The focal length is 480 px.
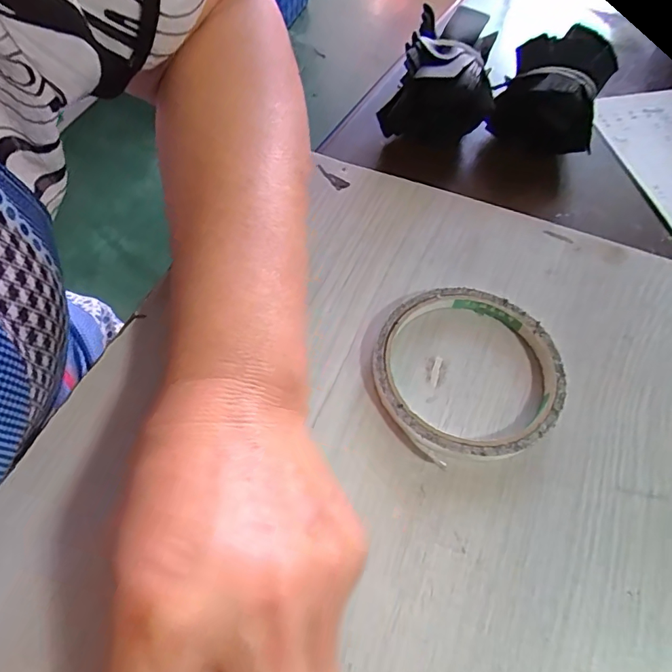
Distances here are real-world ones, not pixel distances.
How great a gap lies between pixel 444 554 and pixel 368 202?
0.20m

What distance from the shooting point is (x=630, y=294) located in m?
0.26

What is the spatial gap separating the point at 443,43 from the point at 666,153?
0.565 feet

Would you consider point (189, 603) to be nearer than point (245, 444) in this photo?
Yes

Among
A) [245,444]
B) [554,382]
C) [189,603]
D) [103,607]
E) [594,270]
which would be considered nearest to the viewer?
[189,603]

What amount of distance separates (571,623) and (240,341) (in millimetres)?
165

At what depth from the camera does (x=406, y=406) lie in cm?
21.7

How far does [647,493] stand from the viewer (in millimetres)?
208

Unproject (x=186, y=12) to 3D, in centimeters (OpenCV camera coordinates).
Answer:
(-6.5, -14.0, 20.7)

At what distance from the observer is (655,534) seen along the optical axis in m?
0.20

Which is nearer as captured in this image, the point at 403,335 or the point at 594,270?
the point at 403,335

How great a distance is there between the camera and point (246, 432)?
16.4 cm

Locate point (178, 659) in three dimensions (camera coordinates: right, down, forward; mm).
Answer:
(-38, 79, 117)

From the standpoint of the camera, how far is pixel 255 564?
0.13 metres

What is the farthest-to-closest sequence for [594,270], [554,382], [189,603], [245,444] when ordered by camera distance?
[594,270]
[554,382]
[245,444]
[189,603]

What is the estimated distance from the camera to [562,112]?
0.962 ft

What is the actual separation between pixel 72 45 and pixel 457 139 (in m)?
0.24

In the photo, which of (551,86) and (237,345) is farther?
(551,86)

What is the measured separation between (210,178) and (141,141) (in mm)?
1364

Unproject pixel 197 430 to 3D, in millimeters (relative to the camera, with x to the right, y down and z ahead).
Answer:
(-47, 32, 161)

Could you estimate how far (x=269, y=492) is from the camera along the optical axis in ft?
0.49

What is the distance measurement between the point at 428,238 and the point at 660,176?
6.89 inches

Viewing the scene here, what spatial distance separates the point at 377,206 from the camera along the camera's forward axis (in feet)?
0.94
